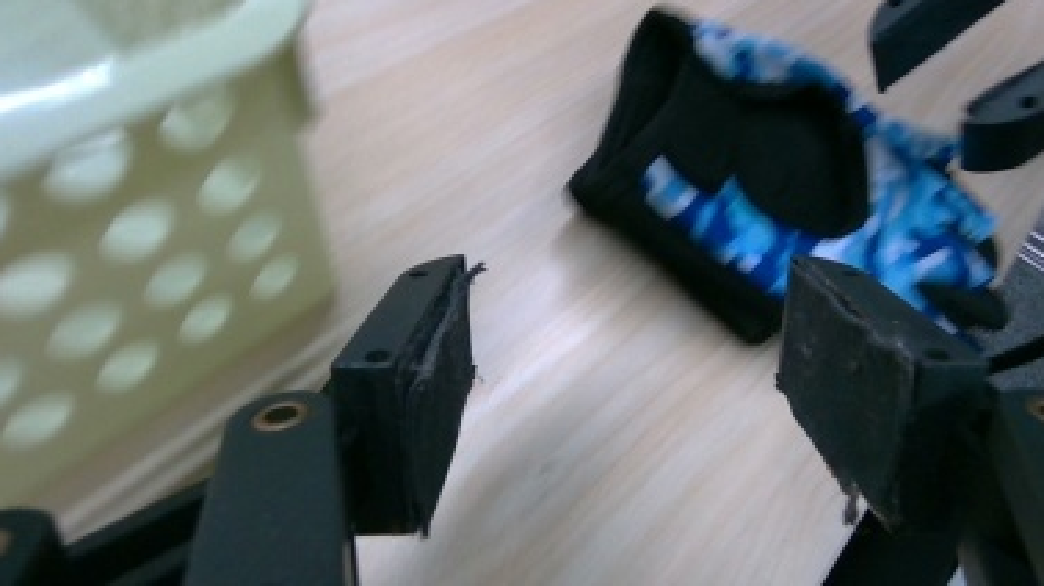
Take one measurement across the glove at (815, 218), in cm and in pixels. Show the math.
Physical size ≈ 12.3 cm
Opposite edges: (613, 105), (1001, 323)
Apparent size = √((1001 - 613)² + (323 - 105)²) = 445 px
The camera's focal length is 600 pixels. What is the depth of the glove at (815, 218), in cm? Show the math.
Depth = focal length × physical size / apparent size = 600 × 12.3 / 445 = 16.6 cm
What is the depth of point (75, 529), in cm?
11.3
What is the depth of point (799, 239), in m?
0.15
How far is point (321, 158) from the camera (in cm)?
17.4
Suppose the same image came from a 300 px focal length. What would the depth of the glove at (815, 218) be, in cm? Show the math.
Depth = focal length × physical size / apparent size = 300 × 12.3 / 445 = 8.3 cm
